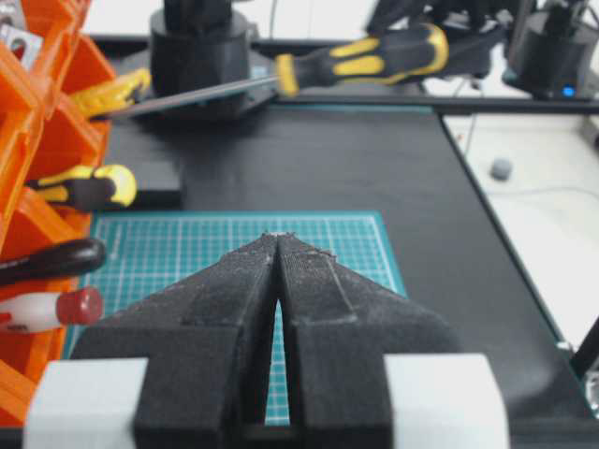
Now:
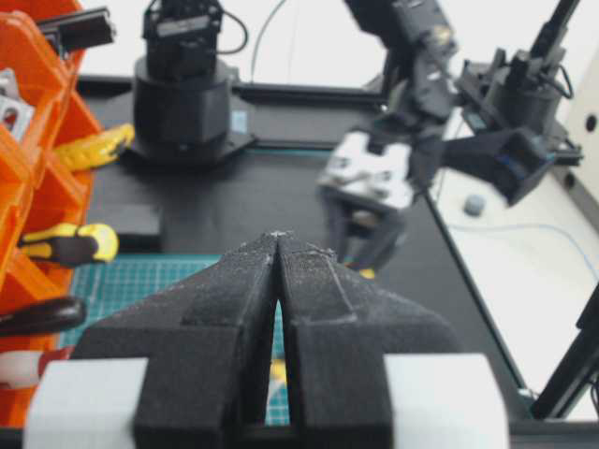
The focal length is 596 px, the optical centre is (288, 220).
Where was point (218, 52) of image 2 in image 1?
[234, 1]
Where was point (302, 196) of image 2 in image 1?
[327, 150]
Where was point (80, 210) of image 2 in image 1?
[97, 156]
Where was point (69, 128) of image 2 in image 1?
[83, 74]
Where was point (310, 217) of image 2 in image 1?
[336, 170]
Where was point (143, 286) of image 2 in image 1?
[165, 243]
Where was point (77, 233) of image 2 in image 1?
[93, 174]
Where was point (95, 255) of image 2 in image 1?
[113, 198]
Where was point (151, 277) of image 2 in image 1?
[172, 234]
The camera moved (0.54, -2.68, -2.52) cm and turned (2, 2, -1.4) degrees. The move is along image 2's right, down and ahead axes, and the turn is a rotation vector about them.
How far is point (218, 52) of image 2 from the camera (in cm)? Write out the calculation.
In image 1: (234, 1)
Lens distortion: small
Without the rotation = (234, 1) rotated by (-2, -2, 1.4) degrees = (219, 22)
Shift in y = 22 − 52 = -30 px
Pixels from centre = 22 − 220 = -198 px
Depth = (focal length × move down − pixels from centre × move ahead) ÷ shift = (596 × (-2.68) − (-198) × (-2.52)) ÷ (-30) = (-1597.28 − 498.96) ÷ (-30) = -2096.24 ÷ (-30) = 69.9 cm
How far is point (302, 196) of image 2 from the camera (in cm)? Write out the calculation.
In image 1: (327, 150)
Lens distortion: small
Without the rotation = (327, 150) rotated by (-2, -2, 1.4) degrees = (307, 172)
Shift in y = 172 − 196 = -24 px
Pixels from centre = 172 − 220 = -48 px
Depth = (focal length × move down − pixels from centre × move ahead) ÷ shift = (596 × (-2.68) − (-48) × (-2.52)) ÷ (-24) = (-1597.28 − 120.96) ÷ (-24) = -1718.24 ÷ (-24) = 71.6 cm
